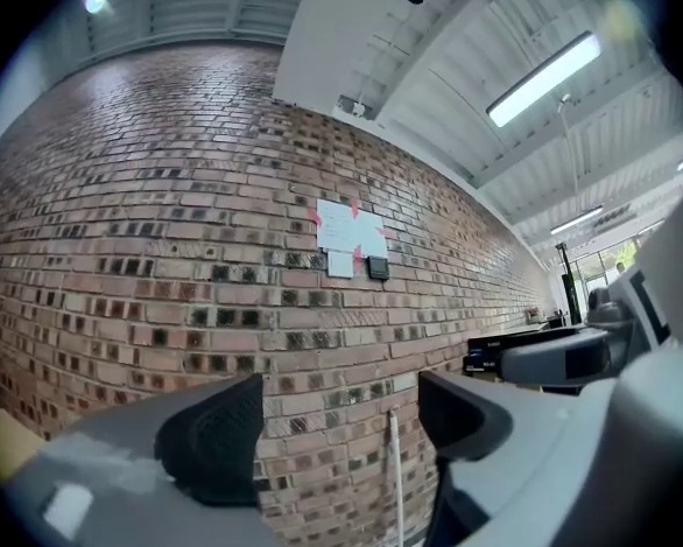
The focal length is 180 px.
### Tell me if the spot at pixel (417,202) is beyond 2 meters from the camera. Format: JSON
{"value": false}

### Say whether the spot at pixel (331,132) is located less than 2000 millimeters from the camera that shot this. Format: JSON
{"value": true}

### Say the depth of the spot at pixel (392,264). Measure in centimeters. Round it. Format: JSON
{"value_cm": 70}

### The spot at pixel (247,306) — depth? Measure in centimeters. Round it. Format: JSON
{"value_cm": 43}

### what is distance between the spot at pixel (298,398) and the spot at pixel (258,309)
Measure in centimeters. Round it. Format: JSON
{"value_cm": 27}

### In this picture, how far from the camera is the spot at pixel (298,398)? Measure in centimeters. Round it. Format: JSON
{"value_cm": 40}

